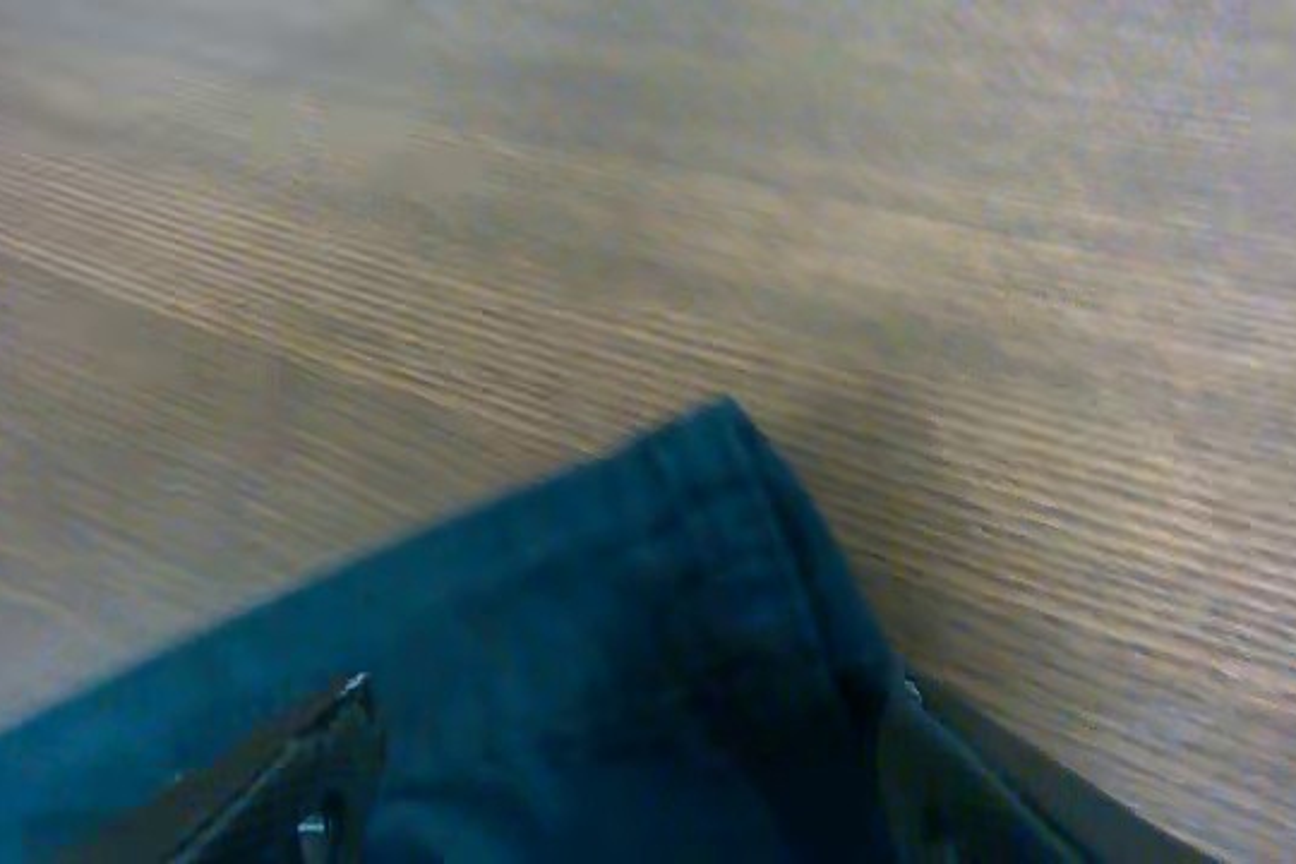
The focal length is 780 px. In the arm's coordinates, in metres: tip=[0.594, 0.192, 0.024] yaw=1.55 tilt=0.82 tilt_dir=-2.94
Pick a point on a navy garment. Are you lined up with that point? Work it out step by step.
Navy garment: at (618, 644)
Where the gripper would land if lowered vertically: (671, 717)
Error right in the image ≈ -0.008 m
Error up in the image ≈ 0.012 m
Image right, in the arm's axes = (cos(yaw), sin(yaw)) = (cos(1.55), sin(1.55)) = (0.021, 1.000)
Image up, in the arm's axes = (-sin(yaw), cos(yaw)) = (-1.000, 0.021)
Move = error right × image right + error up × image up = -0.008 × (0.021, 1.000) + 0.012 × (-1.000, 0.021) = (-0.012, -0.008) m
New position = tip + move = (0.594, 0.192) + (-0.012, -0.008) = (0.582, 0.184) m
Distance to move = √((-0.012)² + (-0.008)²) = 0.014 m
Lined up (within 0.02 m)? 0.014 < 0.02, so yes
